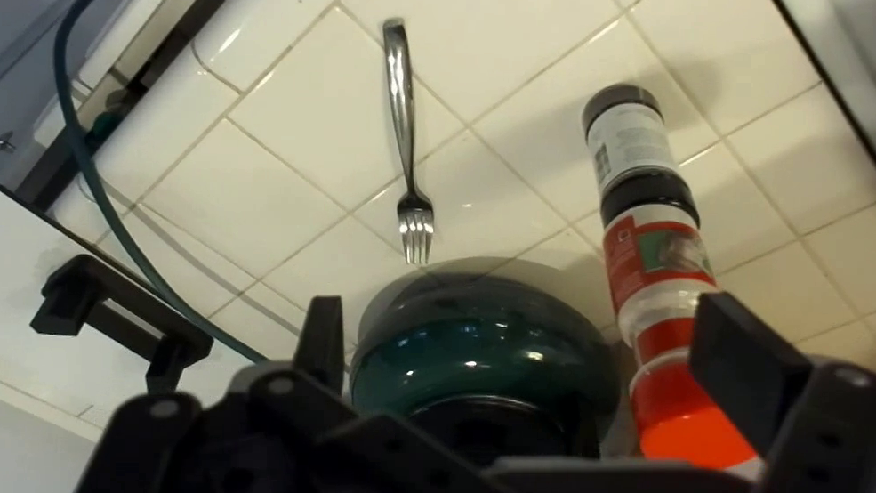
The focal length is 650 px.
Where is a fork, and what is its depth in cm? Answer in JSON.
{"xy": [402, 117], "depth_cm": 40.2}
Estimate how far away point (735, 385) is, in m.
0.140
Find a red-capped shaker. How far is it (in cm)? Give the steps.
Location: (662, 267)
Edge pixels: (610, 289), (710, 268)
Span in the image = sqrt((710 - 610)**2 + (289 - 268)**2) = 102 px
True span ~ 4.2 cm
Depth = focal length * true span / span in the image = 650 * 4.2 / 102 = 26.8 cm
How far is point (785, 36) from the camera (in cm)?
35.2
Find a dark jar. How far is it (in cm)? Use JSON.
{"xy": [630, 144], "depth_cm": 33.8}
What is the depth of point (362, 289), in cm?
52.4
